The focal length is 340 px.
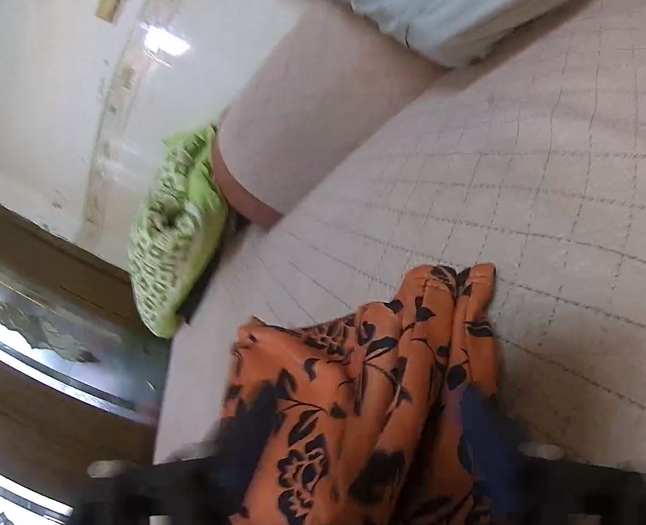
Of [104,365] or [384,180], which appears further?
[104,365]

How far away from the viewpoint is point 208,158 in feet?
2.38

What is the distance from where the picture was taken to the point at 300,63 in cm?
46.5

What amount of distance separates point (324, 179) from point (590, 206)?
438mm

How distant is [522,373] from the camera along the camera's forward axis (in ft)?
0.43

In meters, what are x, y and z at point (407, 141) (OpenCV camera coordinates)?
(0.092, -0.137, 0.351)

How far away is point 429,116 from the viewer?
1.126 feet

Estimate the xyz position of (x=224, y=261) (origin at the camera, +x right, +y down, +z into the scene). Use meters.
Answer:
(-0.229, -0.005, 0.762)

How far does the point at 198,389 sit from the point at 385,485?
538 millimetres

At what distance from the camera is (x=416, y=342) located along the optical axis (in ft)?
0.45

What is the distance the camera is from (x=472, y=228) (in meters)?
0.21

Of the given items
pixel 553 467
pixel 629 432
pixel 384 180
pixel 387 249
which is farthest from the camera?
pixel 384 180

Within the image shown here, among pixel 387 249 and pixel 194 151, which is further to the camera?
pixel 194 151

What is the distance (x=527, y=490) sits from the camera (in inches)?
2.02

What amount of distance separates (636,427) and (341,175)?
44.1 centimetres

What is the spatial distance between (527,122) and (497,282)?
13.6 cm

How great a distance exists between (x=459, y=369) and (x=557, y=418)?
0.05 meters

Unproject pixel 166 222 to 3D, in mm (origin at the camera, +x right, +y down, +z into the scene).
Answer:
(-327, -88, 647)

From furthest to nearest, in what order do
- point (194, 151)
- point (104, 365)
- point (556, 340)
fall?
point (104, 365) > point (194, 151) > point (556, 340)

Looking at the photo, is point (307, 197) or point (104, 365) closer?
point (307, 197)

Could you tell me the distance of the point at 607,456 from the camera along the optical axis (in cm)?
7.8

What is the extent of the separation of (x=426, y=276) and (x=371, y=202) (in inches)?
7.46

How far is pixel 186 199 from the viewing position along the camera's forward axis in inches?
26.21
